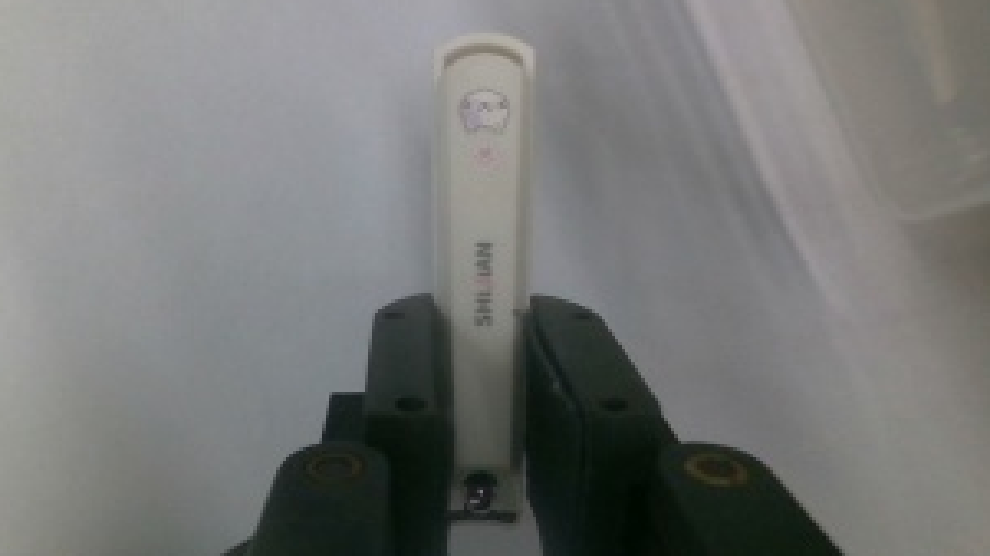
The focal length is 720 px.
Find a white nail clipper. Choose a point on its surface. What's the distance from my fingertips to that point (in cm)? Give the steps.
Where the fingertips would meet: pixel (473, 353), depth ≈ 11.2 cm
White nail clipper: pixel (481, 60), depth ≈ 8.5 cm
Ahead = object depth − fingertip depth = 8.5 − 11.2 = -2.7 cm
Right of the fingertips ≈ -0.1 cm
Down from the fingertips ≈ -3.7 cm
Total distance = √(ahead² + right² + down²) = √((-2.7)² + (-0.1)² + (-3.7)²) = 4.6 cm
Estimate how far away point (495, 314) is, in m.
0.088
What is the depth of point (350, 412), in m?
0.086
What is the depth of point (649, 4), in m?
0.127
